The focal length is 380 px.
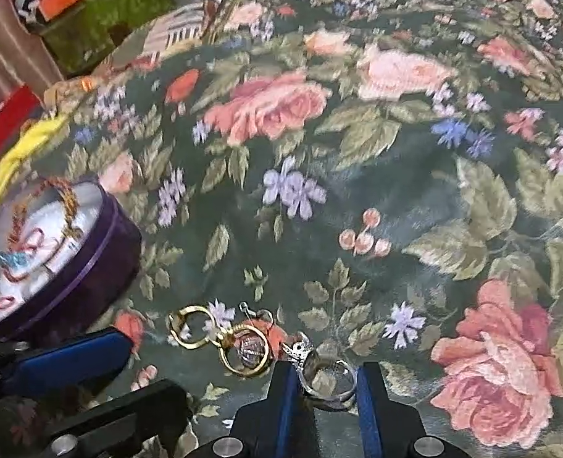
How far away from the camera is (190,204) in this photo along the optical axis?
0.598 ft

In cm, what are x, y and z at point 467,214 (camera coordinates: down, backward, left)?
(-0.7, -12.9, -6.8)

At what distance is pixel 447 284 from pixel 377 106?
0.295 ft

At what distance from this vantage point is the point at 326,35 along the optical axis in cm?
22.2

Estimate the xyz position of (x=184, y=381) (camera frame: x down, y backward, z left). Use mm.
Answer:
(57, -135, 38)

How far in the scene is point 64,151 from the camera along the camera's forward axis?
10.29 inches

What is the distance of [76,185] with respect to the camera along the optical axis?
0.585 feet

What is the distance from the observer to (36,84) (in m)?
1.398

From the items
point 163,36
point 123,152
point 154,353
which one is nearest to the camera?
point 154,353

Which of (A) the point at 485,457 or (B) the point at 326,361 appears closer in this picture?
(A) the point at 485,457

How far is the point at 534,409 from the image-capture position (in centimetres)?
9.2

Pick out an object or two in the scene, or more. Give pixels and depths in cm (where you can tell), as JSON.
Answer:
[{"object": "silver ring", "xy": [329, 378]}, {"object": "floral bedspread", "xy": [487, 194], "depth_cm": 12.9}]

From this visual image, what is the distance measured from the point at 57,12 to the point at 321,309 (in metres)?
1.589

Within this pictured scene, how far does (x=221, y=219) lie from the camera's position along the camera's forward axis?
0.547ft

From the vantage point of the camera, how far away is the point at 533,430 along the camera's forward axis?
0.288ft

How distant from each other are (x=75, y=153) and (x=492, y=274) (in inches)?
10.98

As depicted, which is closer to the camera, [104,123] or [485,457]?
[485,457]

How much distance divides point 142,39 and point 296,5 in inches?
27.76
